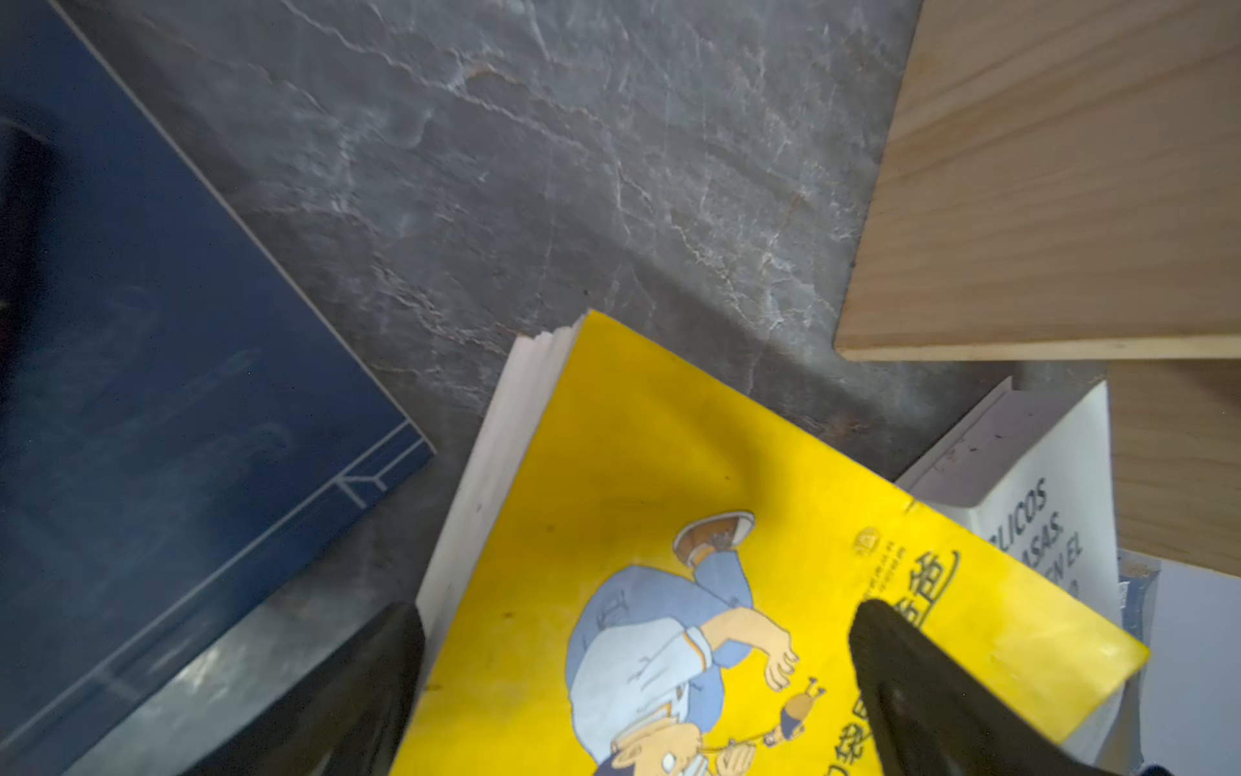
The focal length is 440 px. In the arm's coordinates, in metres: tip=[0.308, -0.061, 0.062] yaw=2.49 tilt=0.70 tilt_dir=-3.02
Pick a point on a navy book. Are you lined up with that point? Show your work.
Navy book: pixel (169, 369)
Spot straight below the gripper: (607, 618)
Gap right in the image ≈ -0.081 m
Gap up in the image ≈ 0.053 m
Image right, in the arm's axes = (cos(yaw), sin(yaw)) = (cos(2.49), sin(2.49)) = (-0.795, 0.606)
Image up, in the arm's axes = (-sin(yaw), cos(yaw)) = (-0.606, -0.795)
Move = gap right × image right + gap up × image up = -0.081 × (-0.795, 0.606) + 0.053 × (-0.606, -0.795) = (0.032, -0.091) m
Goal = tip + move = (0.308, -0.061) + (0.032, -0.091) = (0.340, -0.152) m
Distance to move = √(0.032² + (-0.091)²) = 0.096 m
Lined up (within 0.02 m)? 0.096 ≥ 0.02, so no
